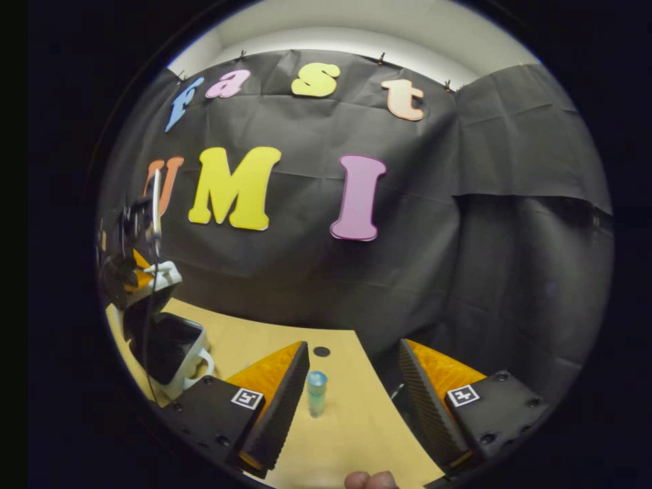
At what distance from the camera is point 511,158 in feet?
1.738

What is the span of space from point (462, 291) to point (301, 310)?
61.1 centimetres

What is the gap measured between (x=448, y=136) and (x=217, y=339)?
1.288 meters

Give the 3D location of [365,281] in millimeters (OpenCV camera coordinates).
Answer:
(131, 143, 715)

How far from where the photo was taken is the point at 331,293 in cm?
70.9

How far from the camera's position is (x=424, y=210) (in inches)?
28.87

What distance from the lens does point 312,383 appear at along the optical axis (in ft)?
0.904

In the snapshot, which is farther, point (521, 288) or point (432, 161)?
point (432, 161)

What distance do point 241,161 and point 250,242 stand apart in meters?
0.323

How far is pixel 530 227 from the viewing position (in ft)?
1.543

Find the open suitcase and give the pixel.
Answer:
(168,348)

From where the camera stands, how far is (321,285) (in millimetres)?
705

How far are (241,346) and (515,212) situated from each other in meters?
1.027

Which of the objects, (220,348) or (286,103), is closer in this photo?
(220,348)

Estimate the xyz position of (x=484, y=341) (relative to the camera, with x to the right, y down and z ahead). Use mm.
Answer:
(550, 397, 539)

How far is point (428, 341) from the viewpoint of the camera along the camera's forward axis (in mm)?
764

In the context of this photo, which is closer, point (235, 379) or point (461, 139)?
point (235, 379)

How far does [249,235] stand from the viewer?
0.683m

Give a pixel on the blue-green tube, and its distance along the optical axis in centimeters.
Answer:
(317, 392), 27.3 centimeters
